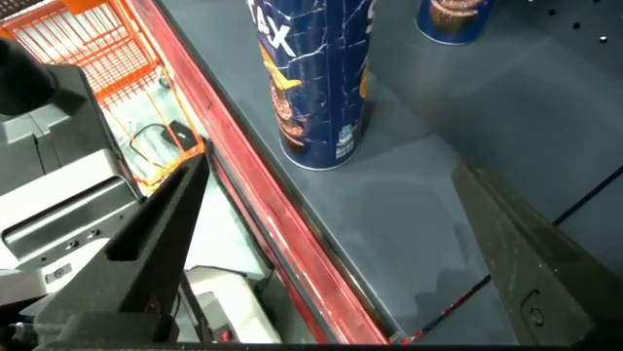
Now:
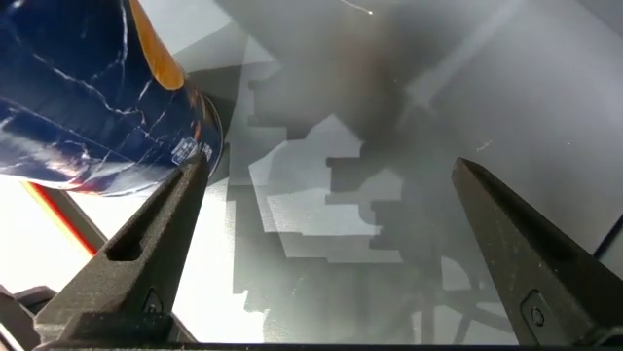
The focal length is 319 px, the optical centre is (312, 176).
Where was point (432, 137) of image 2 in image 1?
[466, 116]
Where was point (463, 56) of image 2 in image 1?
[493, 73]
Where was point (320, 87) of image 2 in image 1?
[395, 85]
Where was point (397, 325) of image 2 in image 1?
[431, 216]
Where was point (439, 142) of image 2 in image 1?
[471, 119]
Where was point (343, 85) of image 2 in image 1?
[409, 85]
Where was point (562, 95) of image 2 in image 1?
[567, 100]
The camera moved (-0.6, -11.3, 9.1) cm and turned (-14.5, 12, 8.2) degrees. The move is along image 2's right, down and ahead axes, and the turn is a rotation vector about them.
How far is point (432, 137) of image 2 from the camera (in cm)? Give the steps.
In image 1: (466, 116)
Lens distortion: small
With the camera's turn undone = (466, 116) rotated by (14.5, -12, -8.2) degrees = (384, 17)
Parallax in y = 17 − 137 = -120 px
Pixels from centre = 17 − 176 = -159 px
Depth = (focal length × move down − pixels from centre × move ahead) / parallax = (319 × (-11.3) − (-159) × 9.1) / (-120) = (-3604.7 − (-1446.9)) / (-120) = -2157.8 / (-120) = 18.0 cm
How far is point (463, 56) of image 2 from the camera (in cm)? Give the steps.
In image 1: (493, 73)
Lens distortion: small
With the camera's turn undone = (493, 73) rotated by (14.5, -12, -8.2) degrees = (407, -34)
Parallax in y = -34 − 56 = -90 px
Pixels from centre = -34 − 176 = -210 px
Depth = (focal length × move down − pixels from centre × move ahead) / parallax = (319 × (-11.3) − (-210) × 9.1) / (-90) = (-3604.7 − (-1911)) / (-90) = -1693.7 / (-90) = 18.8 cm
